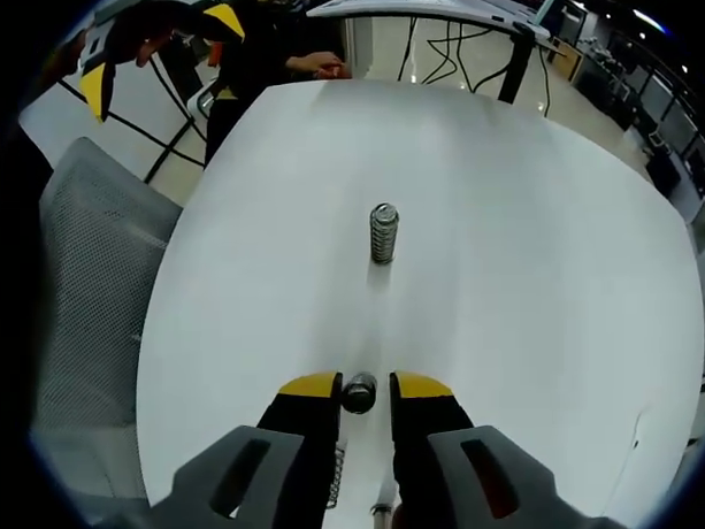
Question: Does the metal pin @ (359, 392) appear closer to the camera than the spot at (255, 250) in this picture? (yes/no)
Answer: yes

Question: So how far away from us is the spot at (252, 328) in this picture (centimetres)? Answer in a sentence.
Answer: Seen from the camera, the spot at (252, 328) lies at a depth of 16.5 cm.

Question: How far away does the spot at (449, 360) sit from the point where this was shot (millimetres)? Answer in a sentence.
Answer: From the viewpoint of this photo, the spot at (449, 360) is 145 mm away.

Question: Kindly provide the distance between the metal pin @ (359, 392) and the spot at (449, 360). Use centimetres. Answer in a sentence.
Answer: The actual distance between the metal pin @ (359, 392) and the spot at (449, 360) is close to 7.8 cm.

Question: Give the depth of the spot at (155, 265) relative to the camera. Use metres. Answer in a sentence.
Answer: From the viewpoint of this photo, the spot at (155, 265) is 0.203 m away.

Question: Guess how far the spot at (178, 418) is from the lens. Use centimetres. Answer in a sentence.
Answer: Relative to the camera, the spot at (178, 418) sits at a depth of 13.7 cm.

